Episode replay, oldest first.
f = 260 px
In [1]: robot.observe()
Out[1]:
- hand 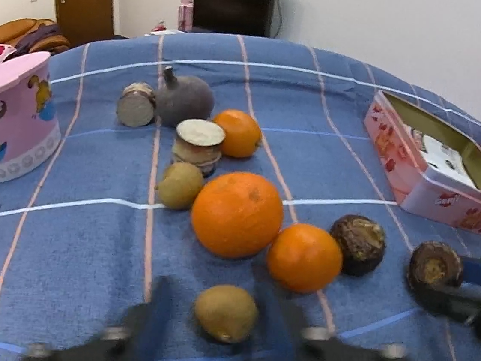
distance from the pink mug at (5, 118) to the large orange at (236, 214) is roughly 172 mm
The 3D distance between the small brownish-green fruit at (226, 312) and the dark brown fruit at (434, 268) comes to 133 mm.
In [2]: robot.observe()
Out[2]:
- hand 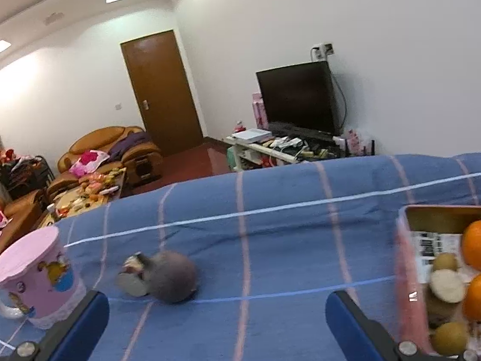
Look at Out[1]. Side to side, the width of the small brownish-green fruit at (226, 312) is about 27 mm.
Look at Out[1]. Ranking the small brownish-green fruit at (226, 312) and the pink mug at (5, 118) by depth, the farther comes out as the pink mug.
